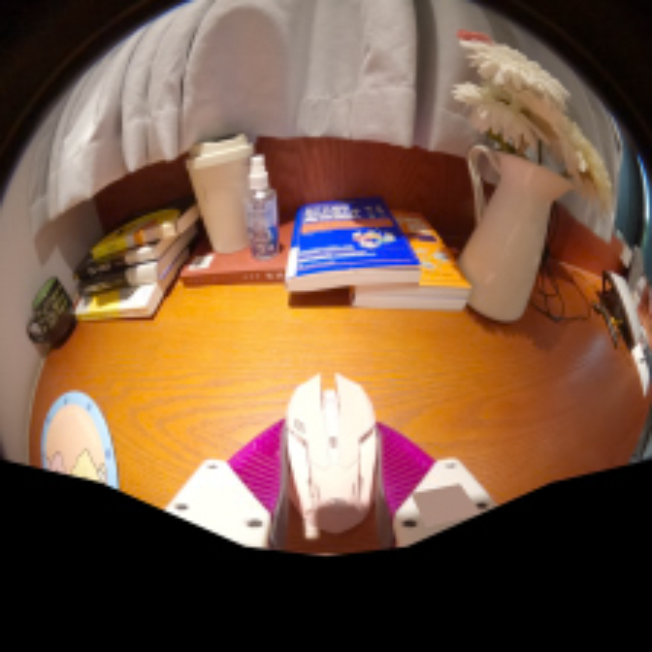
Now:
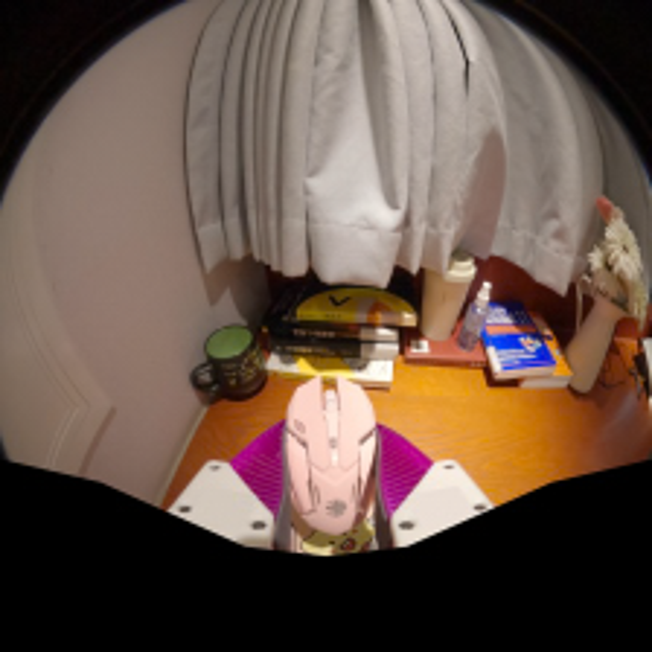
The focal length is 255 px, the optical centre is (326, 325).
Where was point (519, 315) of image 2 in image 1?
[370, 210]
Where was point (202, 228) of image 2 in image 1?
[33, 205]
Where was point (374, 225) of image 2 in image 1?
[81, 147]
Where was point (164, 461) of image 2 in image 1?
[20, 407]
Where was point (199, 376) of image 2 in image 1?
[31, 329]
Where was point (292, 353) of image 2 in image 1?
[89, 293]
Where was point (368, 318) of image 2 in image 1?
[135, 240]
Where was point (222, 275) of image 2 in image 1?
[50, 236]
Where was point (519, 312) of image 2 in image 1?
[372, 208]
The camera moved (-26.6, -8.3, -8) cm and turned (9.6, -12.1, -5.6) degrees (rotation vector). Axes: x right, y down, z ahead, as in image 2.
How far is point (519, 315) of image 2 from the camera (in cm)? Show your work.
In image 1: (370, 210)
Lens distortion: too large to triangulate
Estimated depth ~ 43.7 cm
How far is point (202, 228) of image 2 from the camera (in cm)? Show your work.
In image 1: (33, 205)
Lens distortion: too large to triangulate
Estimated depth ~ 31.5 cm
